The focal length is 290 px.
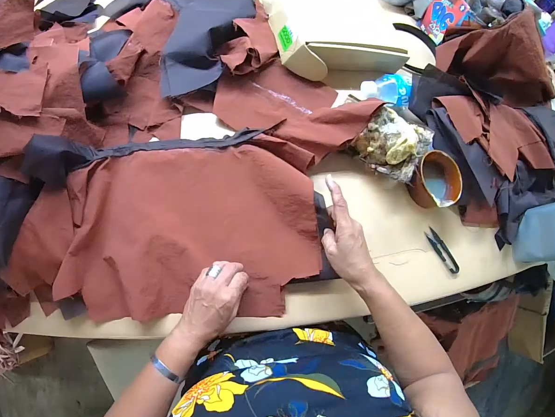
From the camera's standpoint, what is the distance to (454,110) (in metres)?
0.43

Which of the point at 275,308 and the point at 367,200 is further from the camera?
the point at 367,200

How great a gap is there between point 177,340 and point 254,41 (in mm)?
490

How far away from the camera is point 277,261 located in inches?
15.93

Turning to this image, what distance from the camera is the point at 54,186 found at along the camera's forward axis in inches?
12.87

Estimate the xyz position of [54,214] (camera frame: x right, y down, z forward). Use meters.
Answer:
(-0.325, 0.001, 0.330)

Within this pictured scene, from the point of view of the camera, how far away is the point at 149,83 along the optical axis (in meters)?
0.44

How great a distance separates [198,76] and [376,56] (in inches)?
12.58

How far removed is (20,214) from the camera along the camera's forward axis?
0.952 ft

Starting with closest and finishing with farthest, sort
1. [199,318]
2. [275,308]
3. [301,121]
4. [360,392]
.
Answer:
[360,392], [199,318], [275,308], [301,121]

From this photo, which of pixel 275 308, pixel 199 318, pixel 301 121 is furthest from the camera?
pixel 301 121

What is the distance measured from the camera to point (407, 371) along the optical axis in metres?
0.31

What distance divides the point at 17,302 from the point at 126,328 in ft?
0.86

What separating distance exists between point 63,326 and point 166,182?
31.9 cm

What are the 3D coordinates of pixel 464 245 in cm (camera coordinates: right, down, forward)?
(35.6, 5.7, 45.4)

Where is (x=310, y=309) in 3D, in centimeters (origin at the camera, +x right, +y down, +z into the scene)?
(5.2, 14.8, 40.8)

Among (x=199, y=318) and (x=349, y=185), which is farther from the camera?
(x=349, y=185)

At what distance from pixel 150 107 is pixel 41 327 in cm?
45.5

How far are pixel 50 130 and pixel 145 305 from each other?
11.65 inches

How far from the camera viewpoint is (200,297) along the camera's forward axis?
0.34m

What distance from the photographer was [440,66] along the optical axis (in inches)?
18.87

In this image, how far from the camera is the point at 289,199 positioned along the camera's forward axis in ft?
1.34

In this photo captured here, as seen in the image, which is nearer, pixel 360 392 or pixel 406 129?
pixel 360 392
